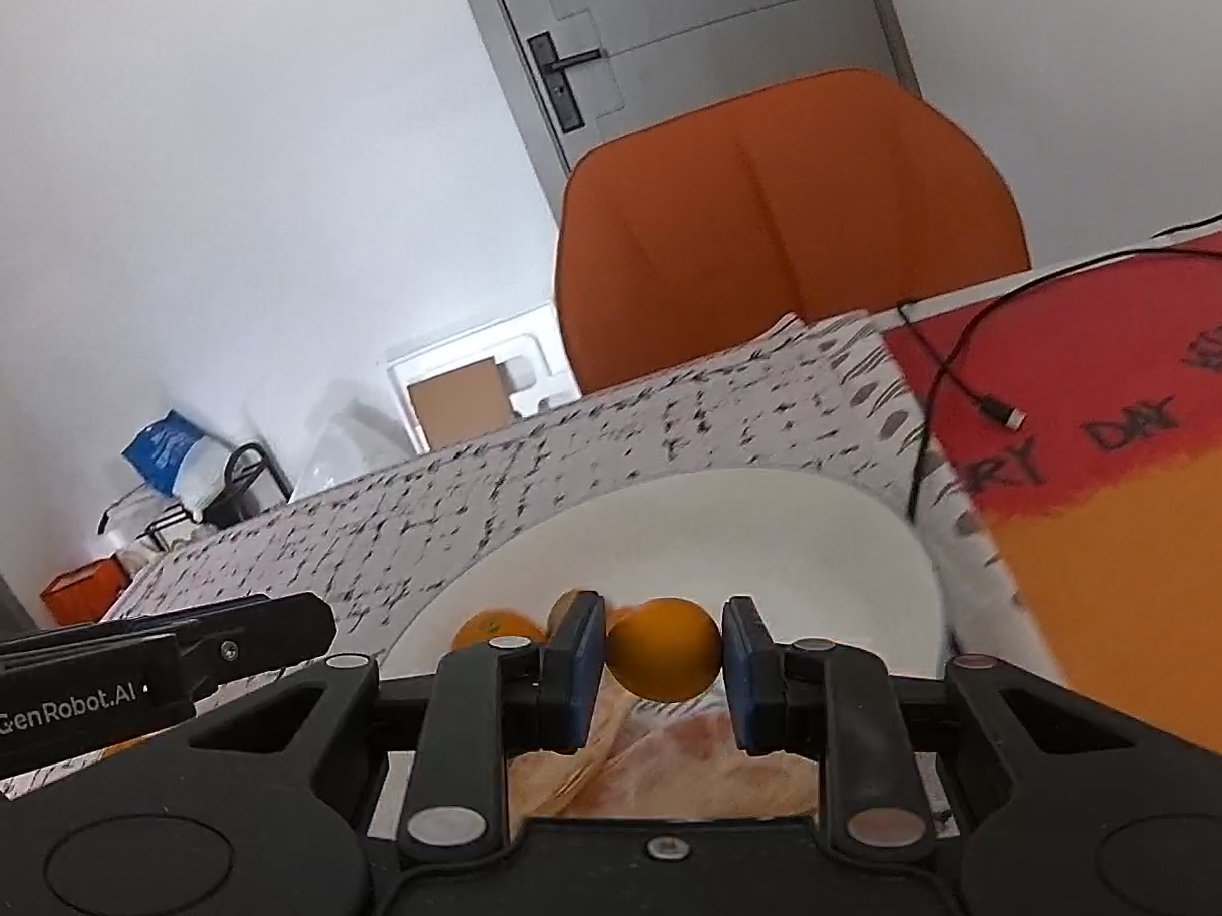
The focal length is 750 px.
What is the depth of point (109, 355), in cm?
175.0
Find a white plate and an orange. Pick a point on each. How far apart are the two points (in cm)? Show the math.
White plate: pixel (828, 564), depth ≈ 26.3 cm
Orange: pixel (666, 640), depth ≈ 12.4 cm
Offset in the image plane ≈ 5.9 cm
Depth offset = 26.3 − 12.4 = 13.9 cm
Total distance = √(offset in the image plane² + depth offset²) = √(5.9² + 13.9²) = 15.1 cm
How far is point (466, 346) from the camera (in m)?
1.761
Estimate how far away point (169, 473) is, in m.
1.679
